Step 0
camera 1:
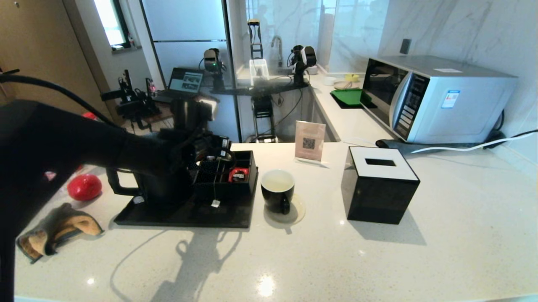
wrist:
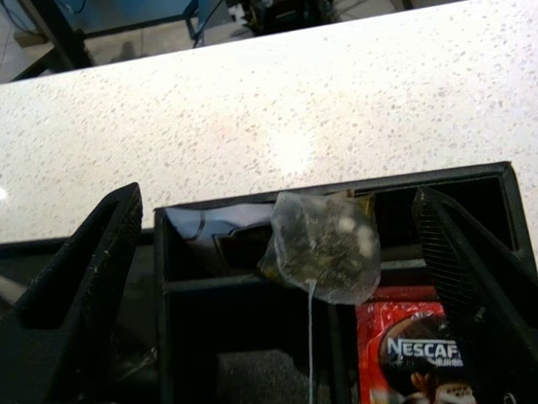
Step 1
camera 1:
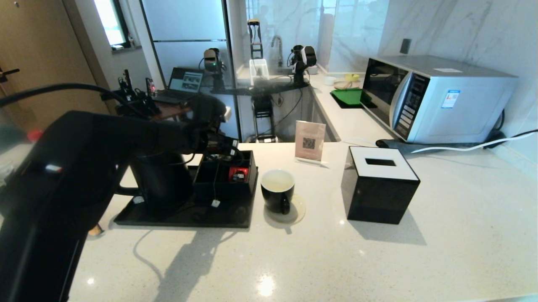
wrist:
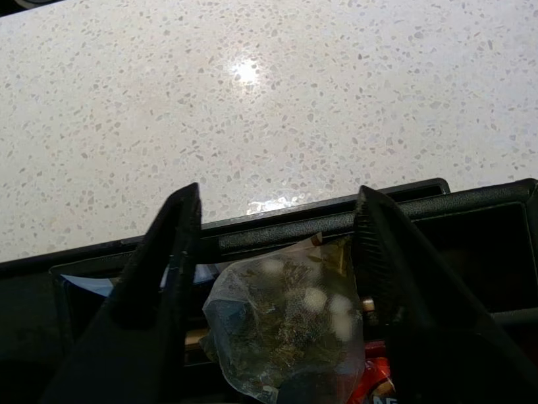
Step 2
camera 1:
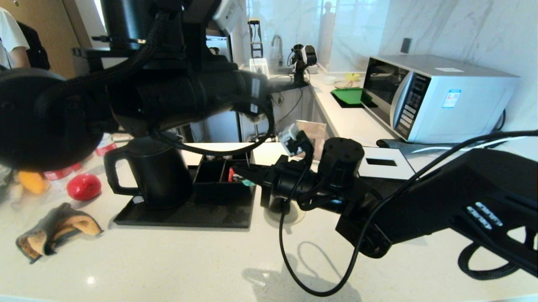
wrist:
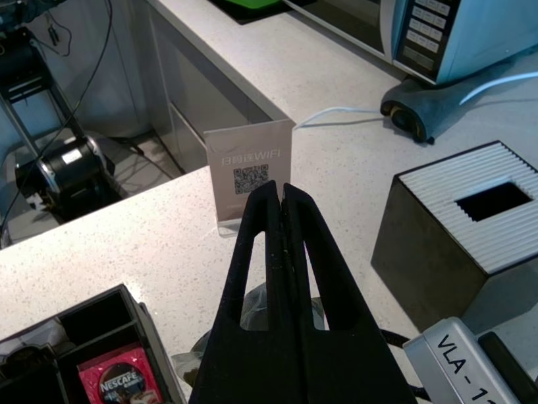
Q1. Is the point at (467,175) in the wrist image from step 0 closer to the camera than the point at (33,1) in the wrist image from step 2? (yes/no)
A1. Yes.

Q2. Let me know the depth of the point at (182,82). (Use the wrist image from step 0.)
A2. 15.0 inches.

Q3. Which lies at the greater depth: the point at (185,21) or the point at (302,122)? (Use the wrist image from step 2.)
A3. The point at (185,21).

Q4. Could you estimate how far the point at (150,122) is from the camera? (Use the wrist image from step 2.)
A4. 77.2 inches.

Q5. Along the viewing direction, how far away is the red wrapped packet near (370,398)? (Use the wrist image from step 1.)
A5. 6.6 inches.

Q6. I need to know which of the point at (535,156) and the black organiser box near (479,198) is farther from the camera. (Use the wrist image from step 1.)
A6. The point at (535,156).

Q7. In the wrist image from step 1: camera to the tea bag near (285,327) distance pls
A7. 4.8 inches.

